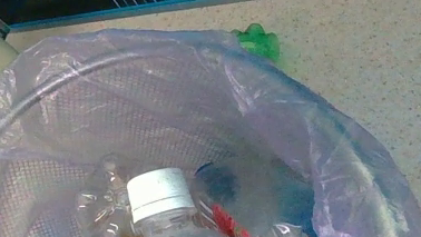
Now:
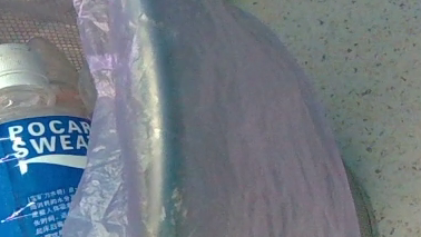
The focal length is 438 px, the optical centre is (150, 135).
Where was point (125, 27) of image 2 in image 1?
[381, 228]
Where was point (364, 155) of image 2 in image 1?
out of view
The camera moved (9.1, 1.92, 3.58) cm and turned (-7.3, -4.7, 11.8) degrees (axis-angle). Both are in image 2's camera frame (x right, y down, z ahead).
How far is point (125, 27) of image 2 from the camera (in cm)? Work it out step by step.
Same point in image 1: (381, 228)
Lens distortion: small
Corrected for the turn = (381, 228) rotated by (7.3, 4.7, -11.8) degrees = (435, 120)
Parallax in x = 435 - 125 = 310 px
Pixels from centre = 435 - 150 = 285 px
Depth = (focal length * move right - pixels from centre * move ahead) / parallax = (438 * 9.1 - 285 * 3.58) / 310 = (3985.8 - 1020.3) / 310 = 2965.5 / 310 = 9.6 cm
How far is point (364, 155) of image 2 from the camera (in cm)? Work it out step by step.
Same point in image 1: out of view, so can't triangulate
Depth ~ 32.2 cm
